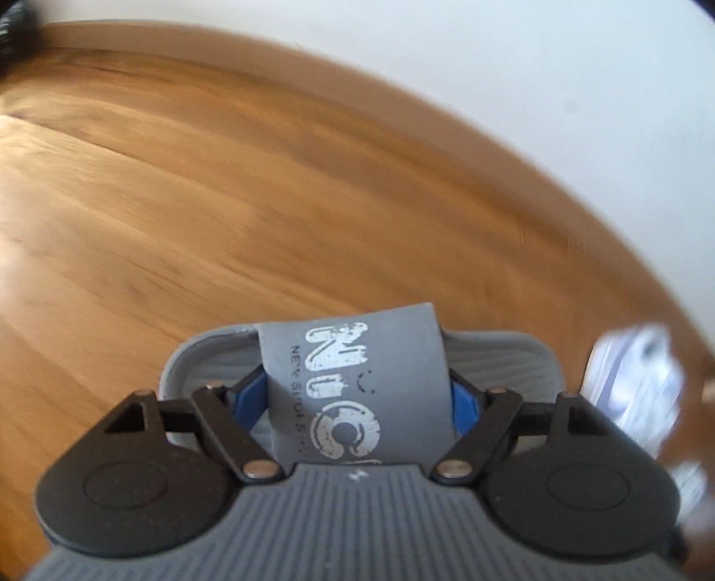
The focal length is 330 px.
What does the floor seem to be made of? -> The floor seems to be made of wood.
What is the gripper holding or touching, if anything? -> The gripper is at a grey slide sandal with pale lettering on its strap.
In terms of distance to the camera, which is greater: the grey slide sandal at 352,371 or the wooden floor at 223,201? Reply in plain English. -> Ranking the grey slide sandal at 352,371 and the wooden floor at 223,201 by depth, the farther comes out as the wooden floor.
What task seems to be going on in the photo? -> Picking up or moving footwear
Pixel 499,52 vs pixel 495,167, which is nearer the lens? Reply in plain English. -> In this photo, of pixel 499,52 and pixel 495,167, the one closer to the camera is pixel 499,52.
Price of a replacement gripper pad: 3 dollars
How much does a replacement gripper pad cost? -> A replacement gripper pad costs 3 dollars.
